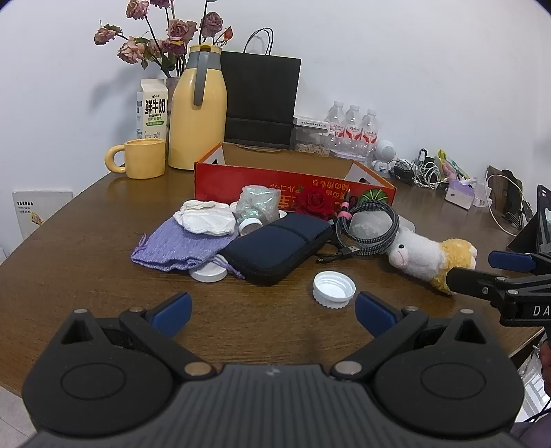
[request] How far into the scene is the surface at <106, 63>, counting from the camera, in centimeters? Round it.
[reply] 60
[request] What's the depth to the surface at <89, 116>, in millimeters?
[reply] 677
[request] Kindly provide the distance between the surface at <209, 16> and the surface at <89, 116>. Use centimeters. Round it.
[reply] 55
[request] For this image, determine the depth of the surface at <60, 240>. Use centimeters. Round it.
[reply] 25
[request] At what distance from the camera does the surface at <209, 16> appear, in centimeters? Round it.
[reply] 46
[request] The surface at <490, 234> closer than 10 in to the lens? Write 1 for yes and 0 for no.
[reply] 0
